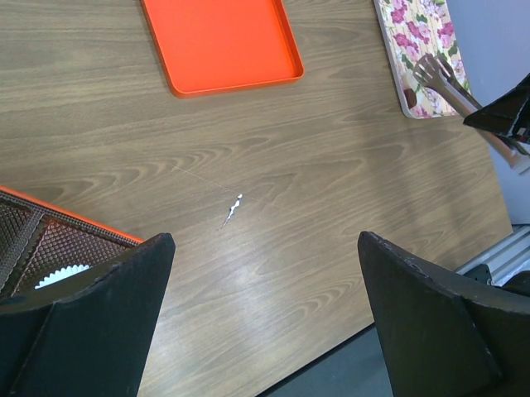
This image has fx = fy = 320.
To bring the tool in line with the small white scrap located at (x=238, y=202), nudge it left.
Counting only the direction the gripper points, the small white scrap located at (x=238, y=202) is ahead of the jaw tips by 18 centimetres.
